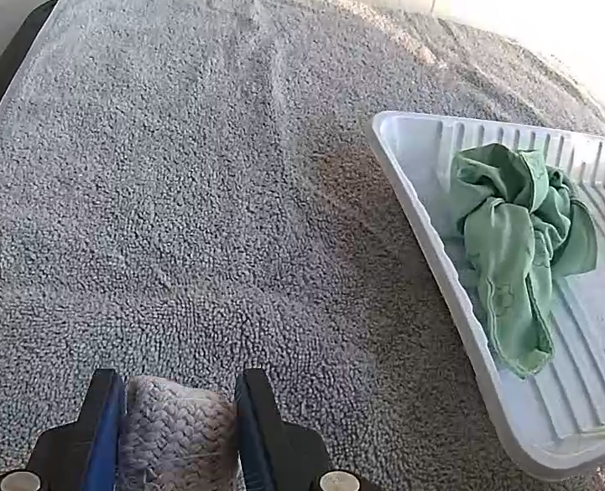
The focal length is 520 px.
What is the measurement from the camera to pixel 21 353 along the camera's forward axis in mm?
165

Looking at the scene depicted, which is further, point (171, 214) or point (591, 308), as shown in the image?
point (591, 308)

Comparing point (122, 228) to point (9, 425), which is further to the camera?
point (122, 228)

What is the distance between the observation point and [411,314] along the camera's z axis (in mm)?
220

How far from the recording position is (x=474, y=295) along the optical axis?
9.37 inches

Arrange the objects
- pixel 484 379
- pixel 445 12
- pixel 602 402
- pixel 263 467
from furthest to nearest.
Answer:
pixel 445 12 > pixel 602 402 > pixel 484 379 > pixel 263 467

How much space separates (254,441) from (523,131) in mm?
277

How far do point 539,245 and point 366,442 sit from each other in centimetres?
12.0

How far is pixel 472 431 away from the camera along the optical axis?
188mm

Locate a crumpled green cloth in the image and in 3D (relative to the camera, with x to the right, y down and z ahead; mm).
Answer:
(521, 240), at (98, -3, 216)

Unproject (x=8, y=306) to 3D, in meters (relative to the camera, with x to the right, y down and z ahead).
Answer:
(-0.112, 0.024, 0.175)

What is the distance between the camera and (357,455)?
0.564 feet

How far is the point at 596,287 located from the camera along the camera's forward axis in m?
0.263

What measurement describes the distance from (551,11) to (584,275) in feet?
1.595

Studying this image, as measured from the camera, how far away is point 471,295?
0.780 ft

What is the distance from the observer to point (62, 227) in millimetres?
207

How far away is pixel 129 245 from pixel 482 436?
166 millimetres

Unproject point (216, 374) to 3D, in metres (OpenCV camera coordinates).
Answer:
(-0.030, 0.047, 0.180)
